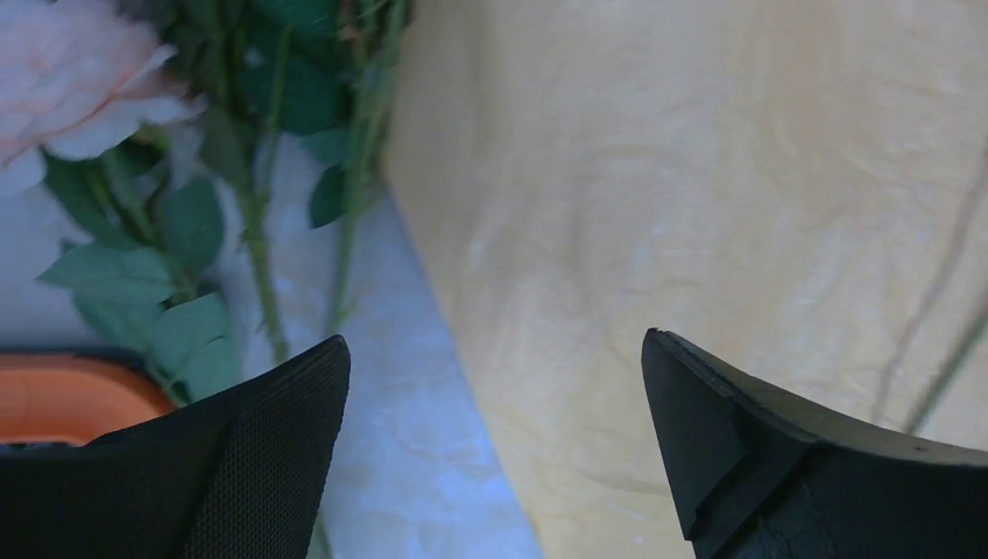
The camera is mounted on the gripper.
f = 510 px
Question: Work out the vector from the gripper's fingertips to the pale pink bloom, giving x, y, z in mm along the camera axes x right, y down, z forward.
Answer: (-135, -82, 12)

